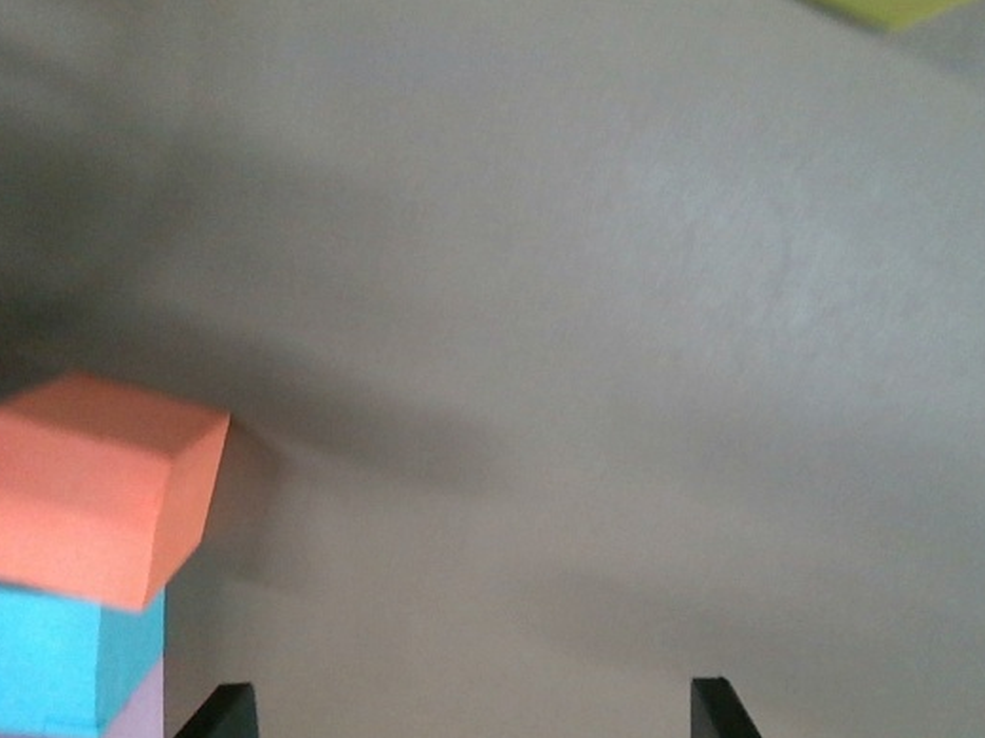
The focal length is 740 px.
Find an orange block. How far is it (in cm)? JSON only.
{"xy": [95, 477], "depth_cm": 24.2}
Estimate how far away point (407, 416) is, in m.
0.304
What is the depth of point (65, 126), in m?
0.267
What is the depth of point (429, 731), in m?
0.345
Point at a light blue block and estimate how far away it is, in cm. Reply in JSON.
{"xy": [19, 663], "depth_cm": 25.7}
